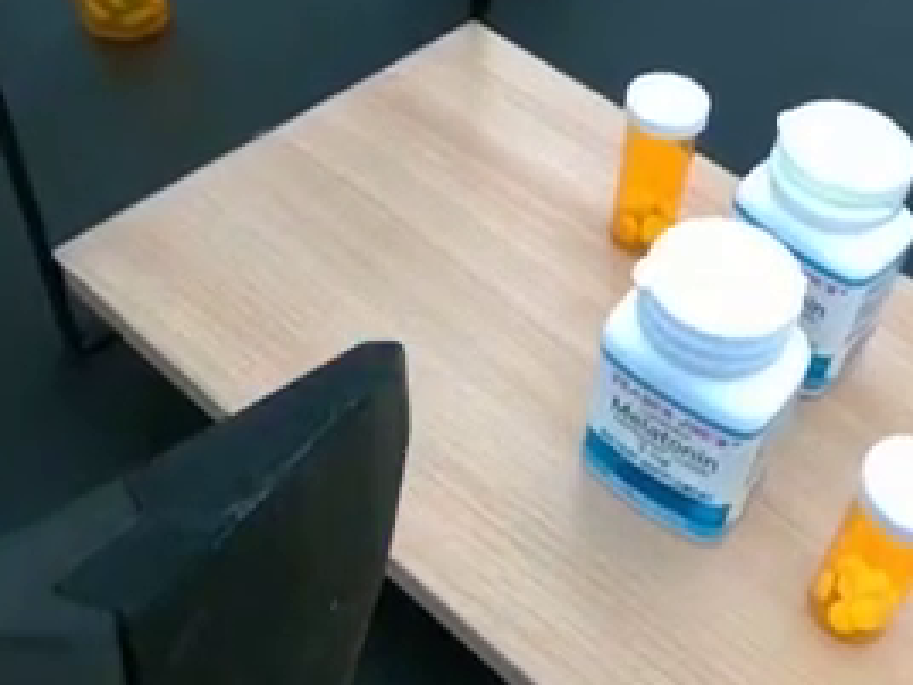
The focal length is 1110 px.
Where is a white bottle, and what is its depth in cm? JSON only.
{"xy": [822, 192], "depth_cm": 30.3}
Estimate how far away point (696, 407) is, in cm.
27.0
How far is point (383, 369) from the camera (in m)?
0.098
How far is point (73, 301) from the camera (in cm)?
39.4
